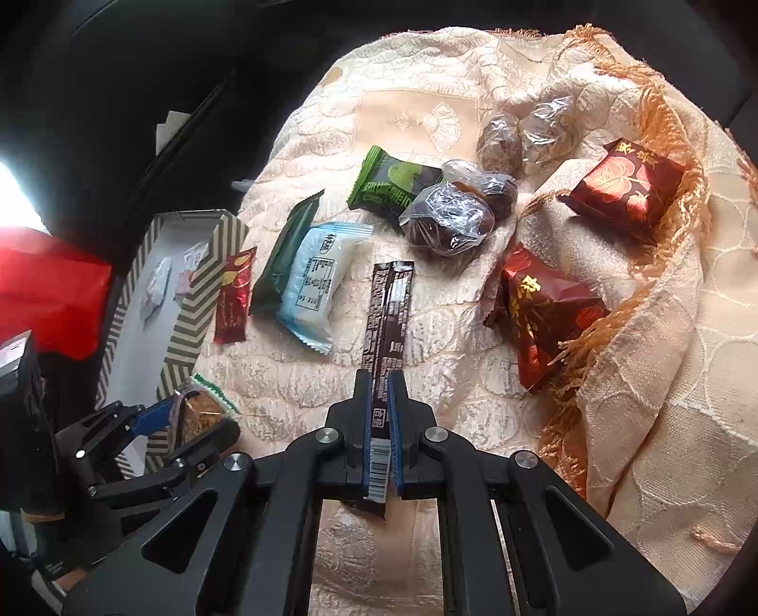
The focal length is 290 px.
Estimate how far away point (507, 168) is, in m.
0.217
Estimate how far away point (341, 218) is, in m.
0.210
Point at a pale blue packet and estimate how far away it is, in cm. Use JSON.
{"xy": [327, 247], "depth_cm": 17.7}
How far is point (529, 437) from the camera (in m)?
0.124
